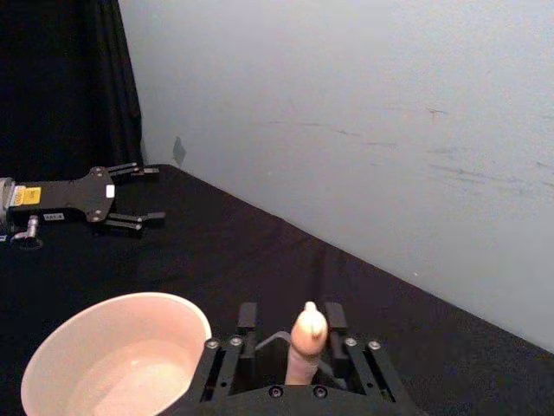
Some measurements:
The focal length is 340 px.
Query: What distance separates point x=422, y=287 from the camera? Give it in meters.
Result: 0.442 meters
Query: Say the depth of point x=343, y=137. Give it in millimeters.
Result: 472 millimeters
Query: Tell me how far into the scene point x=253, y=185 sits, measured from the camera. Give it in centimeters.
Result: 65.7 centimeters
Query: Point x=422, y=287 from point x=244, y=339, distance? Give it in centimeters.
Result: 36.9 centimeters
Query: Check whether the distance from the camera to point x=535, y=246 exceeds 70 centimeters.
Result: nope
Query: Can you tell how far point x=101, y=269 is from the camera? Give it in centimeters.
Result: 48.1 centimeters
